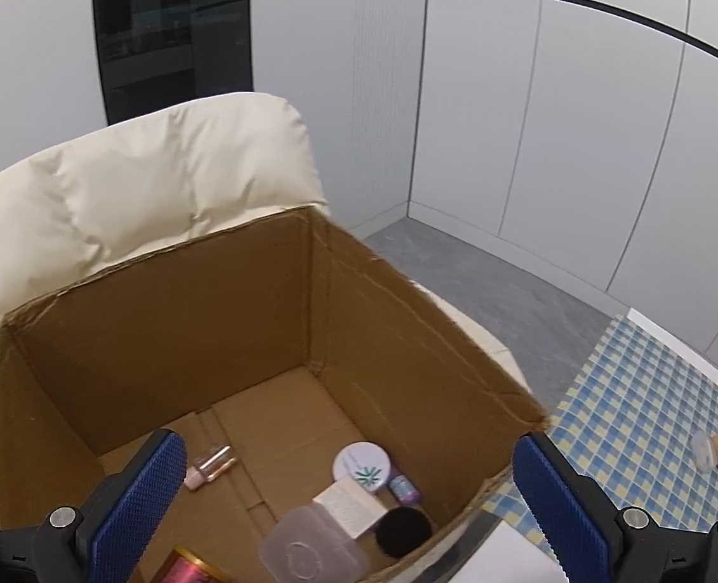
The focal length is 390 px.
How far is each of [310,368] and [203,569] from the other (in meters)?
0.277

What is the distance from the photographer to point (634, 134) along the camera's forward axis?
35.99 inches

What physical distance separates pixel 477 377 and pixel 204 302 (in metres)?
0.243

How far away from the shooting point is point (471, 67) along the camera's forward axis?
1186 mm

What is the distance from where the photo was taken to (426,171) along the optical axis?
1.543m

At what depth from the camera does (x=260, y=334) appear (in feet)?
1.325

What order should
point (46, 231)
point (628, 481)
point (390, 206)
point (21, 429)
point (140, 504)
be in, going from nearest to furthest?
point (140, 504), point (21, 429), point (628, 481), point (46, 231), point (390, 206)

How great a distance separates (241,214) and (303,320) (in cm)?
18.6

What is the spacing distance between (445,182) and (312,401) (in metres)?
1.277

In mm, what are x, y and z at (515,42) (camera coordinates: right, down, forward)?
(522, -841, 1029)

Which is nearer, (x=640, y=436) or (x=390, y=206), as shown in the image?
(x=640, y=436)

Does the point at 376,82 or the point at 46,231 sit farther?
the point at 376,82

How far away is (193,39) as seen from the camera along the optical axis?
670mm

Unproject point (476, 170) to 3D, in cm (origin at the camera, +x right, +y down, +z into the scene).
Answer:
(44.6, -46.3, 138.9)

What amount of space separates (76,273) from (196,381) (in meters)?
0.210

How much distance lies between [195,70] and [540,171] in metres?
1.108

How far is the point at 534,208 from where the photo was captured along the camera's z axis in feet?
4.248

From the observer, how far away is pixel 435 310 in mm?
263

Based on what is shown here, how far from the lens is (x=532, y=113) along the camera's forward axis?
112.7 cm

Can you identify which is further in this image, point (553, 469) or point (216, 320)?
point (216, 320)

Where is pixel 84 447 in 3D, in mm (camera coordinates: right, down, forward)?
(-288, 158, 310)

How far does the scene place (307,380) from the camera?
0.462m

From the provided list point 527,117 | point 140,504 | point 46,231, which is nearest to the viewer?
point 140,504
